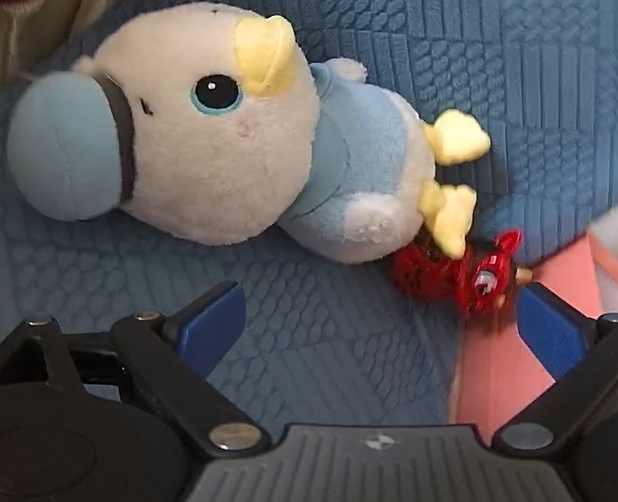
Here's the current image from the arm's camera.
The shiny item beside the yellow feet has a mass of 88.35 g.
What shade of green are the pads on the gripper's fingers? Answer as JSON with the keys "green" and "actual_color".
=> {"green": false, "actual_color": "blue"}
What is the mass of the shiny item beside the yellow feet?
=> 88.35 g
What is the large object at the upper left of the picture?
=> It is a stuffed animal lying on its side.
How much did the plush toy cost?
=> I can't tell its price from the photo.
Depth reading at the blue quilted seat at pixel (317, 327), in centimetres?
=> 30.7
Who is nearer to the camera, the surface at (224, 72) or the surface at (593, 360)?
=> surface at (593, 360)
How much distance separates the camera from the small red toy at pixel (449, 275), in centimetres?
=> 33.5
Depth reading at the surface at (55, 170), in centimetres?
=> 20.6
